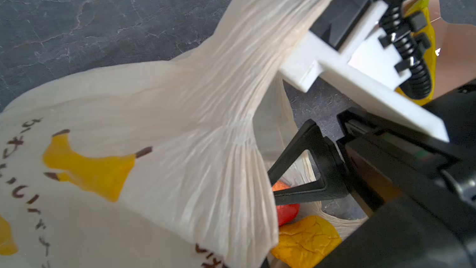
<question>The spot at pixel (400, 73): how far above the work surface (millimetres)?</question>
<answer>Its height is 205 millimeters.</answer>
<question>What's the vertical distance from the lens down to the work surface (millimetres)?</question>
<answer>The camera is at 283 millimeters.</answer>
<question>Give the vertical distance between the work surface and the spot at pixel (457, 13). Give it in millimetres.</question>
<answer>Its height is 0 millimeters.</answer>
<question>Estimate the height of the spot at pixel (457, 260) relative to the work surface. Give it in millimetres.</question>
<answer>It's 232 millimeters up.</answer>
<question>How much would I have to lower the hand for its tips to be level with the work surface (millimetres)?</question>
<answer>The tips are 179 millimeters up.</answer>
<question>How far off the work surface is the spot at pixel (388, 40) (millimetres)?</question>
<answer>It's 214 millimeters up.</answer>
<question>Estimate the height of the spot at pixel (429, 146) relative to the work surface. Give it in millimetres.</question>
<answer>It's 214 millimeters up.</answer>
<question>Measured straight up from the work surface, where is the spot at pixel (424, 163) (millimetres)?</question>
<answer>It's 215 millimeters up.</answer>
